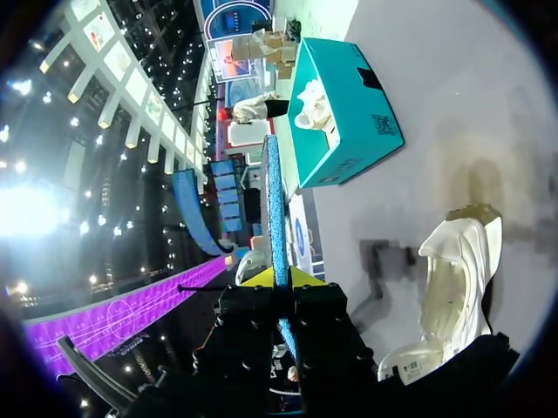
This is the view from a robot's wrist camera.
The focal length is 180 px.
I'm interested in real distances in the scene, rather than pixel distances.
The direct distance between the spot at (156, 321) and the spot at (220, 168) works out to 706 cm.
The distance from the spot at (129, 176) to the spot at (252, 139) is 522 cm.
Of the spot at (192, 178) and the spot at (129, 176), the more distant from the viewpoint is the spot at (192, 178).
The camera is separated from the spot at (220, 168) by 780 cm.
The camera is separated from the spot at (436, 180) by 22 cm.
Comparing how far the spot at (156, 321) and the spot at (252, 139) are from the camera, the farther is the spot at (252, 139).
